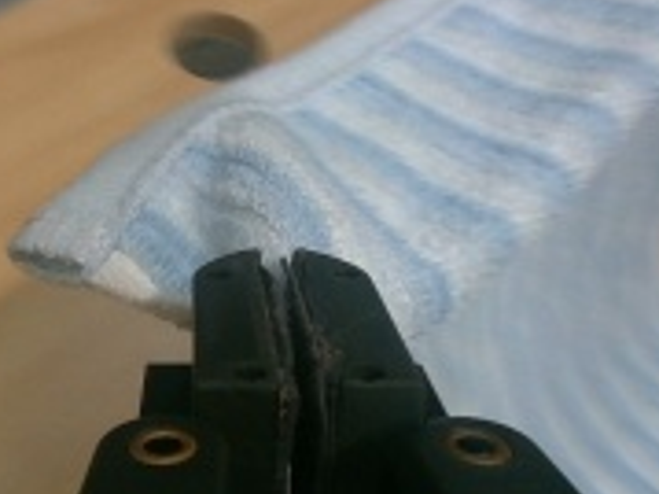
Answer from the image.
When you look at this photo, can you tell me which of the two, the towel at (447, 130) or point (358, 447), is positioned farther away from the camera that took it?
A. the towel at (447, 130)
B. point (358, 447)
A.
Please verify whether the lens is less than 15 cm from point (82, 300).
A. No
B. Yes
A.
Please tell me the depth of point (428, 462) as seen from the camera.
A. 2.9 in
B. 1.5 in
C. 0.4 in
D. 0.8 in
A.
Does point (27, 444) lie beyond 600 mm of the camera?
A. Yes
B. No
B.
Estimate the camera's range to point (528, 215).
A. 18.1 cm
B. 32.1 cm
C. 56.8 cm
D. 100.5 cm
A.
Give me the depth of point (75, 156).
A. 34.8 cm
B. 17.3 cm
A.
